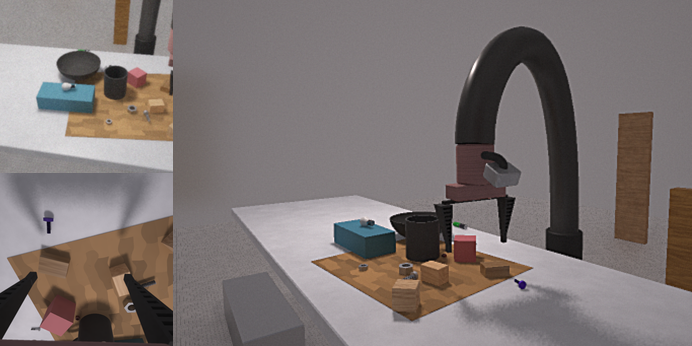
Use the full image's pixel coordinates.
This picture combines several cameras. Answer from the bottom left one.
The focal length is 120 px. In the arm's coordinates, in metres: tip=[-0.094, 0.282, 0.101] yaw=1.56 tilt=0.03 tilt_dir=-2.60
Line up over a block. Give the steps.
Block: pixel (119, 278)
Going straight down, the gripper lands at: (83, 256)
Gap right in the image ≈ 0.057 m
Gap up in the image ≈ -0.022 m
Image right, in the arm's axes = (cos(yaw), sin(yaw)) = (cos(1.56), sin(1.56)) = (0.011, 1.000)
Image up, in the arm's axes = (-sin(yaw), cos(yaw)) = (-1.000, 0.011)
Move = gap right * image right + gap up * image up = 0.057 * (0.011, 1.000) + (-0.022) * (-1.000, 0.011) = (0.023, 0.057) m
Goal = tip + move = (-0.094, 0.282) + (0.023, 0.057) = (-0.071, 0.339) m
Length of the move = sqrt(0.023^2 + 0.057^2) = 0.061 m
Already lined up (within 0.02 m)? 0.061 >= 0.02, so no
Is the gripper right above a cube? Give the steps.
Cube: pixel (59, 315)
Going straight down, the gripper lands at: (83, 256)
Gap right in the image ≈ -0.039 m
Gap up in the image ≈ -0.092 m
Image right, in the arm's axes = (cos(yaw), sin(yaw)) = (cos(1.56), sin(1.56)) = (0.011, 1.000)
Image up, in the arm's axes = (-sin(yaw), cos(yaw)) = (-1.000, 0.011)
Move = gap right * image right + gap up * image up = -0.039 * (0.011, 1.000) + (-0.092) * (-1.000, 0.011) = (0.092, -0.040) m
Goal = tip + move = (-0.094, 0.282) + (0.092, -0.040) = (-0.002, 0.242) m
Length of the move = sqrt(0.092^2 + (-0.040)^2) = 0.100 m
Lined up (within 0.02 m)? 0.100 >= 0.02, so no
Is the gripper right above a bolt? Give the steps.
Bolt: pixel (48, 223)
Going straight down, the gripper lands at: (83, 256)
Gap right in the image ≈ -0.052 m
Gap up in the image ≈ 0.054 m
Image right, in the arm's axes = (cos(yaw), sin(yaw)) = (cos(1.56), sin(1.56)) = (0.011, 1.000)
Image up, in the arm's axes = (-sin(yaw), cos(yaw)) = (-1.000, 0.011)
Move = gap right * image right + gap up * image up = -0.052 * (0.011, 1.000) + 0.054 * (-1.000, 0.011) = (-0.055, -0.051) m
Goal = tip + move = (-0.094, 0.282) + (-0.055, -0.051) = (-0.149, 0.231) m
Length of the move = sqrt((-0.055)^2 + (-0.051)^2) = 0.075 m
Lined up (within 0.02 m)? 0.075 >= 0.02, so no
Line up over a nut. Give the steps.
Nut: pixel (130, 307)
Going straight down, the gripper lands at: (83, 256)
Gap right in the image ≈ 0.096 m
Gap up in the image ≈ -0.107 m
Image right, in the arm's axes = (cos(yaw), sin(yaw)) = (cos(1.56), sin(1.56)) = (0.011, 1.000)
Image up, in the arm's axes = (-sin(yaw), cos(yaw)) = (-1.000, 0.011)
Move = gap right * image right + gap up * image up = 0.096 * (0.011, 1.000) + (-0.107) * (-1.000, 0.011) = (0.108, 0.095) m
Goal = tip + move = (-0.094, 0.282) + (0.108, 0.095) = (0.014, 0.377) m
Length of the move = sqrt(0.108^2 + 0.095^2) = 0.144 m
Already lined up (within 0.02 m)? 0.144 >= 0.02, so no
